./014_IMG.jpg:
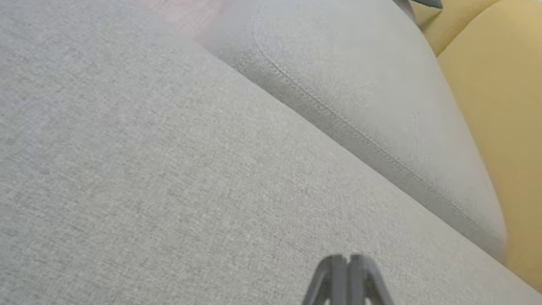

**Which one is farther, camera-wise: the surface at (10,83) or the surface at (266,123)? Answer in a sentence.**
Of the pair the surface at (10,83) and the surface at (266,123), the one farther out is the surface at (266,123).

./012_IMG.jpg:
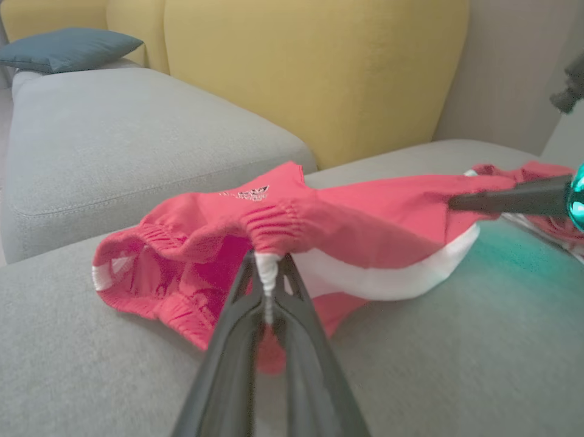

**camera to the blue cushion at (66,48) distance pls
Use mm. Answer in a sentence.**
The camera depth at the blue cushion at (66,48) is 1134 mm.

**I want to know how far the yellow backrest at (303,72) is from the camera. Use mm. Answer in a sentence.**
From the viewpoint of this photo, the yellow backrest at (303,72) is 653 mm away.

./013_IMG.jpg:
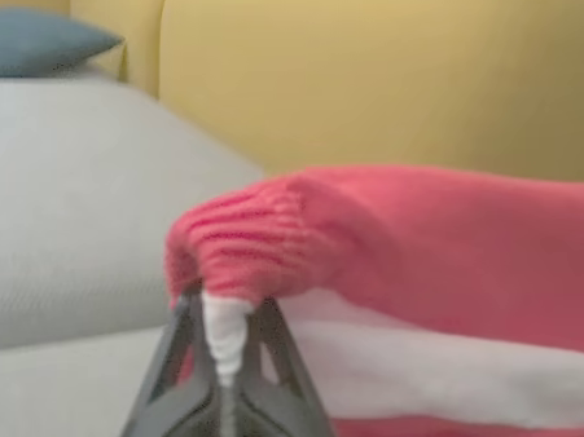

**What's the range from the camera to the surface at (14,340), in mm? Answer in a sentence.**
In camera coordinates, the surface at (14,340) has a depth of 542 mm.

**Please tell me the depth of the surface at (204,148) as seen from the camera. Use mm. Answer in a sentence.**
The range from the camera to the surface at (204,148) is 1045 mm.

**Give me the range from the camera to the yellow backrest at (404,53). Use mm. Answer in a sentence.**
The distance between the lens and the yellow backrest at (404,53) is 764 mm.

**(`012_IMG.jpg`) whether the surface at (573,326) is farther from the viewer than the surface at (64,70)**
No.

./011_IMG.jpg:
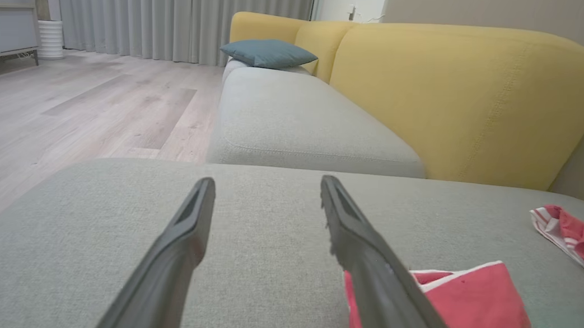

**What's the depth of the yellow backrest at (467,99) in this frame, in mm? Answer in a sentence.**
From the viewpoint of this photo, the yellow backrest at (467,99) is 688 mm away.

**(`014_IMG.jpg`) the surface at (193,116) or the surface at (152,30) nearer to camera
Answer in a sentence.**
The nearer to the camera, of the surface at (193,116) and the surface at (152,30), is the surface at (193,116).

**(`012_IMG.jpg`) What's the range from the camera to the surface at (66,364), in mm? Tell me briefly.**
The camera depth at the surface at (66,364) is 161 mm.

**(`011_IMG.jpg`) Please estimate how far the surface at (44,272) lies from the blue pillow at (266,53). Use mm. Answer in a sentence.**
The distance separating the surface at (44,272) and the blue pillow at (266,53) is roughly 1607 mm.

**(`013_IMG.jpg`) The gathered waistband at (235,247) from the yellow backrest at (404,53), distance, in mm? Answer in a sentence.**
From the gathered waistband at (235,247) to the yellow backrest at (404,53) it is 712 mm.

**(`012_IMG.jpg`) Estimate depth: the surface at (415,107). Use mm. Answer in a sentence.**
The range from the camera to the surface at (415,107) is 653 mm.

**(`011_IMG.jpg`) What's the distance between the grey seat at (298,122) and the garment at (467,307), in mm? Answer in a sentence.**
The real-world distance between the grey seat at (298,122) and the garment at (467,307) is approximately 578 mm.

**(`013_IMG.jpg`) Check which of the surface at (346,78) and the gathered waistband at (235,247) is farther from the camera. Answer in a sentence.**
Checking the surface at (346,78) against the gathered waistband at (235,247), the farther from the camera turns out to be the surface at (346,78).

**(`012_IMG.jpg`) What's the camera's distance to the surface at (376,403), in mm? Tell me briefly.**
The surface at (376,403) is at a depth of 161 mm.

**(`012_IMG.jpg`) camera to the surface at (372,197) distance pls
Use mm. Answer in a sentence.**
The camera sees the surface at (372,197) at a depth of 278 mm.

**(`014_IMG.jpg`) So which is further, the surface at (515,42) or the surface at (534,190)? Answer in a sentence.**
Depth comparison of the surface at (515,42) and the surface at (534,190): the farther is the surface at (515,42).

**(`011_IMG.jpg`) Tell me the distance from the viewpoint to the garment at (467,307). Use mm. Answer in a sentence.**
From the lens, the garment at (467,307) is about 218 mm away.

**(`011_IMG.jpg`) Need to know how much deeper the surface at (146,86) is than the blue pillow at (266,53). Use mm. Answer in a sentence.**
With the blue pillow at (266,53) set to zero depth, the surface at (146,86) sits at 474 mm.

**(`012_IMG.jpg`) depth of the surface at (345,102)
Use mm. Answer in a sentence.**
The distance between the lens and the surface at (345,102) is 600 mm.

